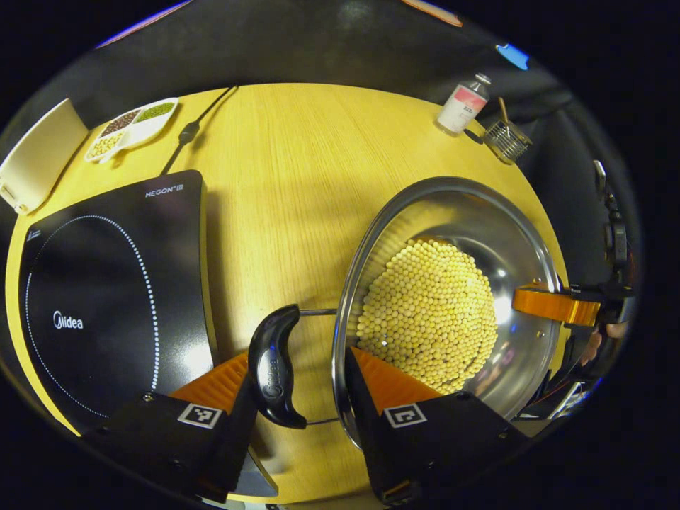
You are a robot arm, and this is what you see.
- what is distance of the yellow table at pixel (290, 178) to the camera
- The yellow table at pixel (290, 178) has a depth from the camera of 20.1 cm.
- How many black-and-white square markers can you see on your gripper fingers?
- I can see two square markers.
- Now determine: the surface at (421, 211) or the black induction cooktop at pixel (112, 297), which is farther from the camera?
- Comparing the surface at (421, 211) with the black induction cooktop at pixel (112, 297), the object at greater depth is the surface at (421, 211).
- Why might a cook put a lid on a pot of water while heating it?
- To trap heat so it boils faster.
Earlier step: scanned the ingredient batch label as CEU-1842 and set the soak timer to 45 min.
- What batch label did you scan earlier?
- The batch label I scanned was CEU-1842.
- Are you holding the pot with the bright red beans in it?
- The beans are pale yellow, not red.
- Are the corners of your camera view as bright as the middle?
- No, the corners are black, while the middle is well lit.
